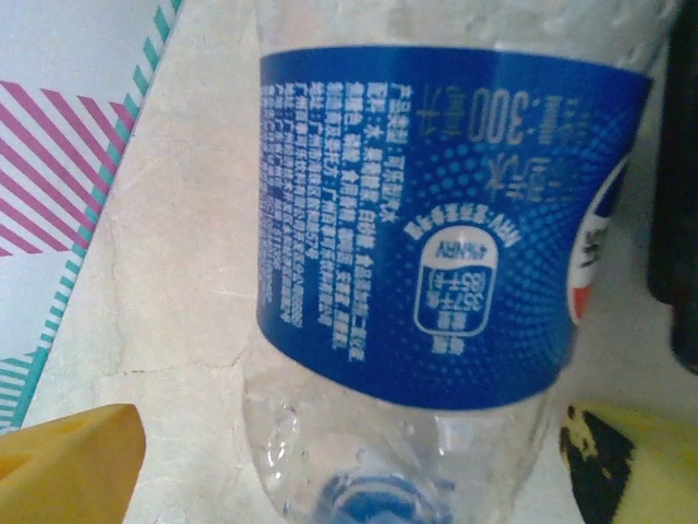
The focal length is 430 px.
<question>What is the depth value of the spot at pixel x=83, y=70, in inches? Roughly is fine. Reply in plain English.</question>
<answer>Roughly 6 inches from the viewpoint.</answer>
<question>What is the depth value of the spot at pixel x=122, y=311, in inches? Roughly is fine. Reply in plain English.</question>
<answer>Roughly 7 inches from the viewpoint.</answer>
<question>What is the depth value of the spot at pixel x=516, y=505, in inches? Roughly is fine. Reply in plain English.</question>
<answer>Roughly 4 inches from the viewpoint.</answer>
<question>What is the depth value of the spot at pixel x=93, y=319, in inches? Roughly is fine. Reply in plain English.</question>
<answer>Roughly 8 inches from the viewpoint.</answer>
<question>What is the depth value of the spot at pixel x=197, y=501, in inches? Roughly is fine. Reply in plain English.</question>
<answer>Roughly 7 inches from the viewpoint.</answer>
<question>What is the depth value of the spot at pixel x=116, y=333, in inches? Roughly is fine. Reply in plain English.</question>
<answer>Roughly 7 inches from the viewpoint.</answer>
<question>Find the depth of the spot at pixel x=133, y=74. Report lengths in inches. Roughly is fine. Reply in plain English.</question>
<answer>Close to 7 inches.</answer>
